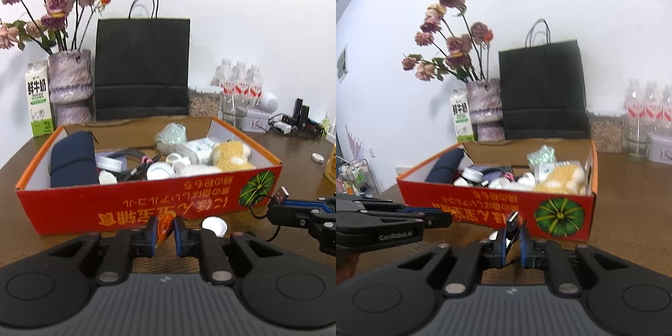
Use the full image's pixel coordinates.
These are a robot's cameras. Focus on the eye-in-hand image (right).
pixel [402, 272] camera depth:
6 centimetres.
